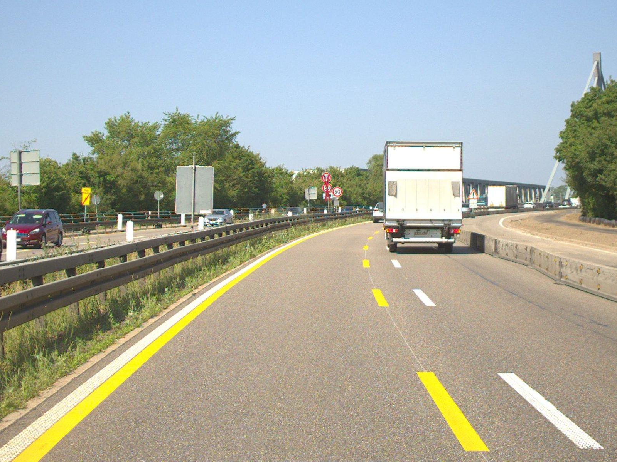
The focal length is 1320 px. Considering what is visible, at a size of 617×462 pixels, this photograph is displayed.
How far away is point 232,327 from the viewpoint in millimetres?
16129

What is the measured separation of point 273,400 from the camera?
10.3 m

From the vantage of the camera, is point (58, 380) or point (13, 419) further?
point (58, 380)

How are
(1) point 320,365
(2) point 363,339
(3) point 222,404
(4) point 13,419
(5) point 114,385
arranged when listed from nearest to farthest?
(4) point 13,419, (3) point 222,404, (5) point 114,385, (1) point 320,365, (2) point 363,339

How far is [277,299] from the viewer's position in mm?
20557

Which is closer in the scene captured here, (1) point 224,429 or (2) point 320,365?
(1) point 224,429

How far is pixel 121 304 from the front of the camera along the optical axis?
17749 millimetres

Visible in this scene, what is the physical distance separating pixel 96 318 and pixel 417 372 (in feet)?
18.1

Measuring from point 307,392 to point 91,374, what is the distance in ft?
7.08

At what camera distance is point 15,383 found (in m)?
10.7

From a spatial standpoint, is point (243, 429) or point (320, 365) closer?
point (243, 429)

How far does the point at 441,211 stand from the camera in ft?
127

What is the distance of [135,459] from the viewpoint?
307 inches

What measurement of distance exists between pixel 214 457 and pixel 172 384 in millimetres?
3149

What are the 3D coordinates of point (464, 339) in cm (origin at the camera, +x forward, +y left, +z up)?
(1484, -175, -122)

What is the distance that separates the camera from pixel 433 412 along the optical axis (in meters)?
9.69

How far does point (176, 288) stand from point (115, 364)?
32.0ft

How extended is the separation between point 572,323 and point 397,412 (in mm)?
7619

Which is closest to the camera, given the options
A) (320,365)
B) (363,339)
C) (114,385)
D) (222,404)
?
(222,404)

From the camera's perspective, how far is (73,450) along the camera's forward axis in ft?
26.7

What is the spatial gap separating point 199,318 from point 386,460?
948 cm

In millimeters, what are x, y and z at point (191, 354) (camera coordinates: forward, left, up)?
(13225, 1173, -1230)

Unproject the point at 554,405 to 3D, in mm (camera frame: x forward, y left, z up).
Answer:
(10015, -1863, -1318)
